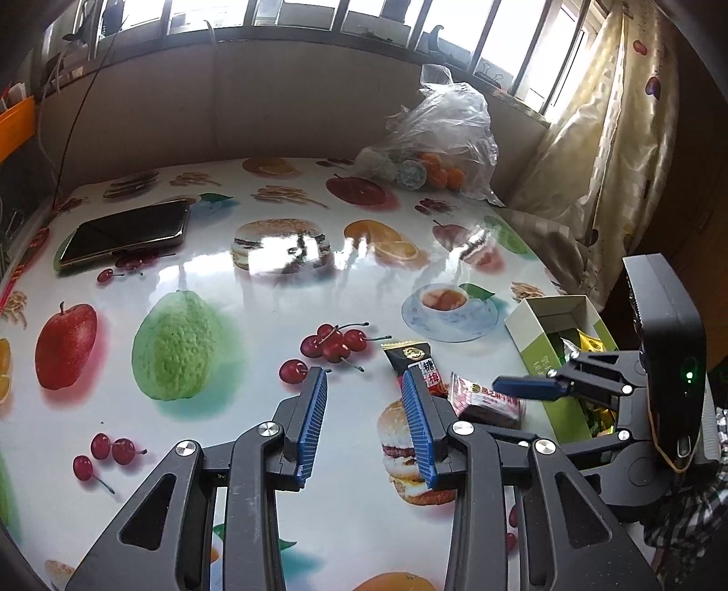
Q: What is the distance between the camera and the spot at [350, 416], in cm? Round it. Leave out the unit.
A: 17
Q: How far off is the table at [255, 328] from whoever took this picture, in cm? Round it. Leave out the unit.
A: 19
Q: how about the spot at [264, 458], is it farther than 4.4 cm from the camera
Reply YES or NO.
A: YES.
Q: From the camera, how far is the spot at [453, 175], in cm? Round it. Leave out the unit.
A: 39
